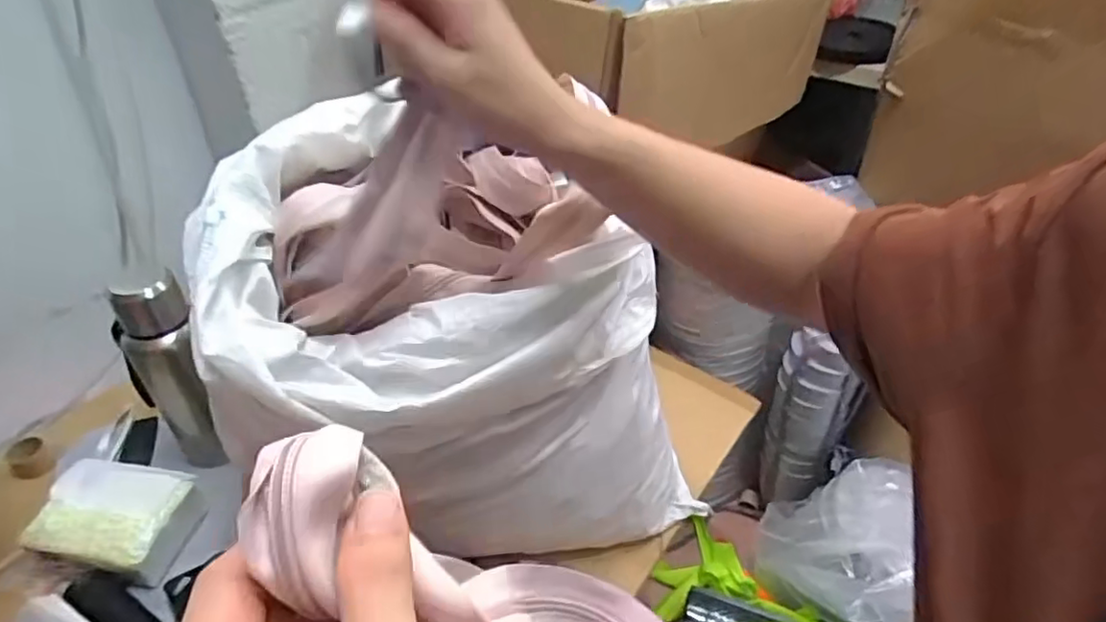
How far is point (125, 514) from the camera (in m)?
0.63
